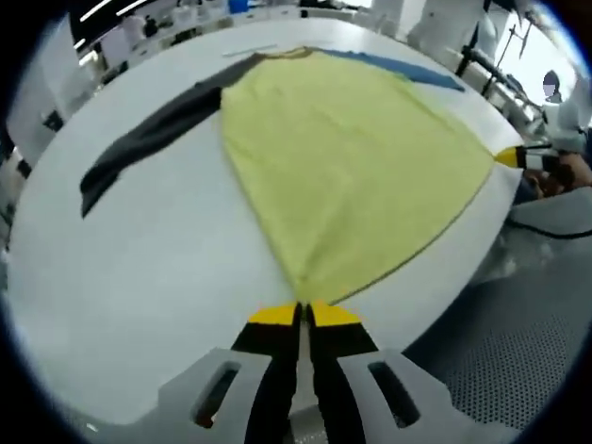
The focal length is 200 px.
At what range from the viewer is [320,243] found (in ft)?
0.47

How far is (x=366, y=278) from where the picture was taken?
13.3 cm

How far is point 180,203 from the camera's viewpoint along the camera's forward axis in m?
0.16

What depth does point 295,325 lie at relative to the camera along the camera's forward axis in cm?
9.2

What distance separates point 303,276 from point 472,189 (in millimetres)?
225

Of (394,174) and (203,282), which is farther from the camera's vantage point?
(394,174)

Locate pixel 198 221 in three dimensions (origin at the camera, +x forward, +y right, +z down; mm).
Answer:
(154, -81, -1)

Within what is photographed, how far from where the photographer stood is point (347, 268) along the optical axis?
0.448ft

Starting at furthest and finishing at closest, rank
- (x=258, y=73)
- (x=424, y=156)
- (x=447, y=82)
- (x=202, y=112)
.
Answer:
(x=447, y=82), (x=258, y=73), (x=202, y=112), (x=424, y=156)

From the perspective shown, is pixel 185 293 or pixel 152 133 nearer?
pixel 185 293

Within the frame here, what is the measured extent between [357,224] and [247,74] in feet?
0.98

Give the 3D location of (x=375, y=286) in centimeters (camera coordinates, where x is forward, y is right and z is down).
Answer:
(13.1, 5.7, 4.6)

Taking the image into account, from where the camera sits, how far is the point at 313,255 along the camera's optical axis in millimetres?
141

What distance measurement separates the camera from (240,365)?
5.7 centimetres

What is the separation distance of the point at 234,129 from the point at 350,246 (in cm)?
17.0

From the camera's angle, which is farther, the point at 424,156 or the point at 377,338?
the point at 424,156

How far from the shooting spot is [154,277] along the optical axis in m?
0.13

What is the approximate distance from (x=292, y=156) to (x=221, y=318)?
0.488 feet

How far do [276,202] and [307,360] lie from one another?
120 millimetres

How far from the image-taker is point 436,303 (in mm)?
123

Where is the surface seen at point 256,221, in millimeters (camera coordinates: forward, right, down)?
(154, -30, -1)

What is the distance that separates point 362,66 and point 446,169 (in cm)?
26.8

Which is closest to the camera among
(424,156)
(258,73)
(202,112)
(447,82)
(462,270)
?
(462,270)
